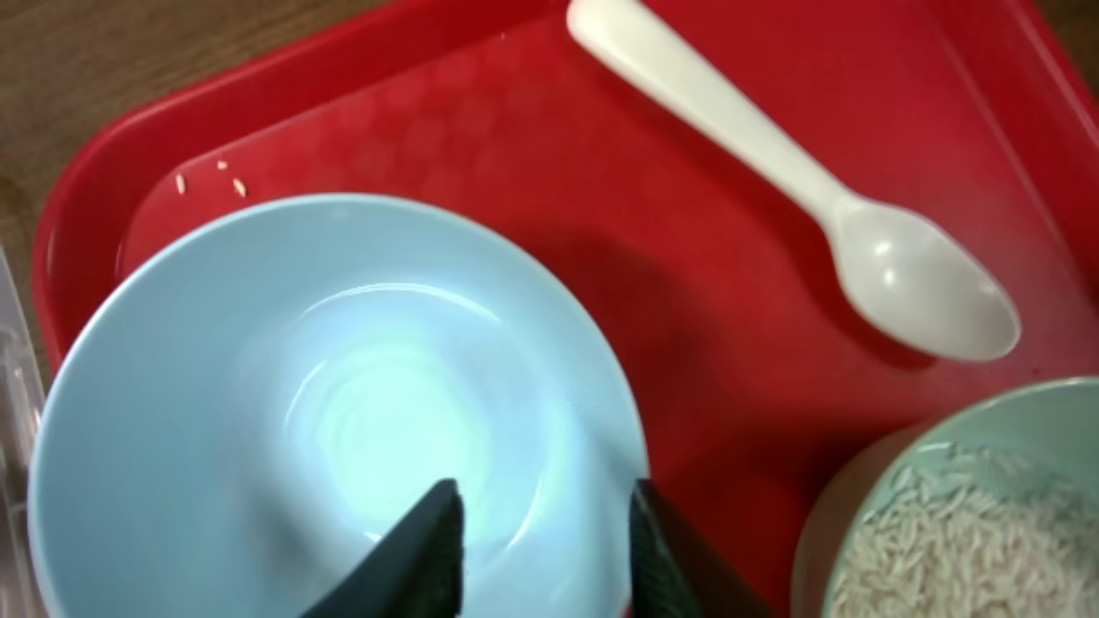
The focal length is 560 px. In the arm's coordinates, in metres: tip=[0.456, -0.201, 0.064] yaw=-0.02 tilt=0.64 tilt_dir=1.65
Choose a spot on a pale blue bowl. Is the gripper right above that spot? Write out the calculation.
Pale blue bowl: at (340, 354)
Spot straight below the gripper: (555, 484)
Error right in the picture ≈ -0.056 m
Error up in the picture ≈ 0.031 m
Picture right, in the arm's axes = (cos(yaw), sin(yaw)) = (cos(-0.02), sin(-0.02)) = (1.000, -0.020)
Picture up, in the arm's axes = (-sin(yaw), cos(yaw)) = (0.020, 1.000)
Move = error right * picture right + error up * picture up = -0.056 * (1.000, -0.020) + 0.031 * (0.020, 1.000) = (-0.055, 0.032) m
New position = tip + move = (0.456, -0.201) + (-0.055, 0.032) = (0.401, -0.169) m
Distance to move = sqrt((-0.055)^2 + 0.032^2) = 0.064 m
Lined up (within 0.02 m)? 0.064 >= 0.02, so no
